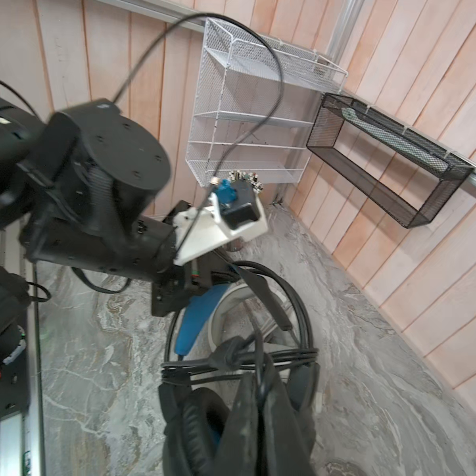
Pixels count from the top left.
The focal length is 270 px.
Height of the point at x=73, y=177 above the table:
0.372 meters
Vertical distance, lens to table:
0.481 meters
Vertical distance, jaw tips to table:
0.386 meters
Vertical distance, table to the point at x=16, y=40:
0.329 meters
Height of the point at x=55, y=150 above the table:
0.382 meters
